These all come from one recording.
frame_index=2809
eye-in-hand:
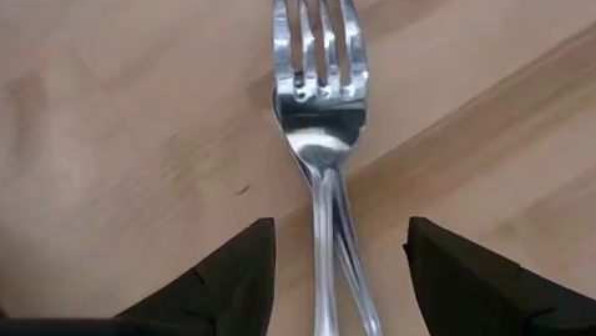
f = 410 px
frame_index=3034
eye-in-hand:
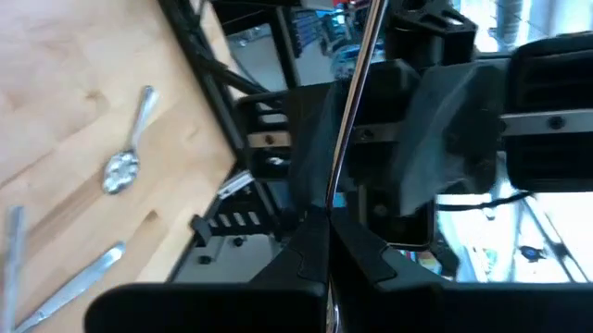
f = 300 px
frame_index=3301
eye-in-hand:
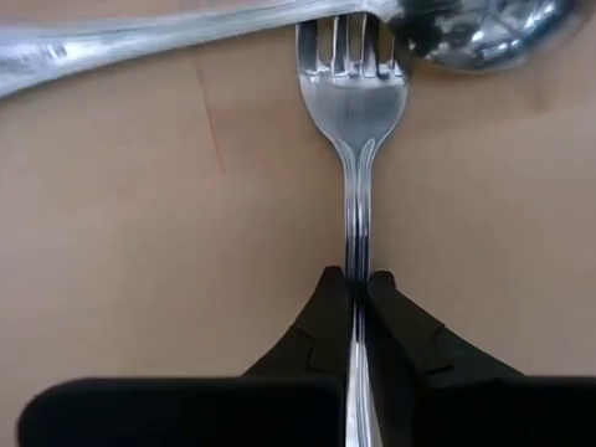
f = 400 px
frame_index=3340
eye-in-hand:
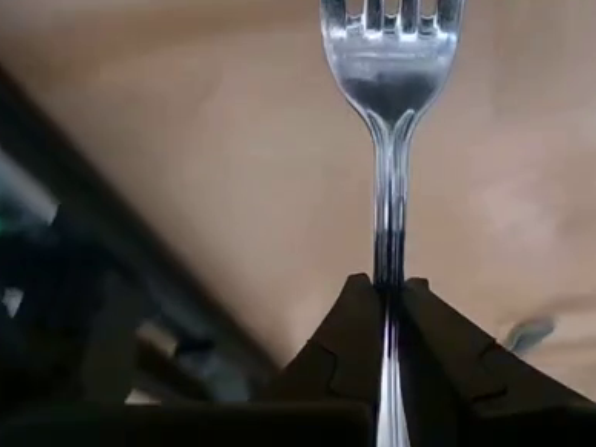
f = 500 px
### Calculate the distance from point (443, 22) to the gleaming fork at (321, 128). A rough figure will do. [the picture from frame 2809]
0.06 meters

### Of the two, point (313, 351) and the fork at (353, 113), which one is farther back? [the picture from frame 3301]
the fork at (353, 113)

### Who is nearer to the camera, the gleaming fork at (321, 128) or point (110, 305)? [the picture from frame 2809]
the gleaming fork at (321, 128)

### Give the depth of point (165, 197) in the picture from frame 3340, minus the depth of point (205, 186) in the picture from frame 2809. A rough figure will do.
0.03 meters

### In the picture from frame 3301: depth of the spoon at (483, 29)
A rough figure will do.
0.08 meters

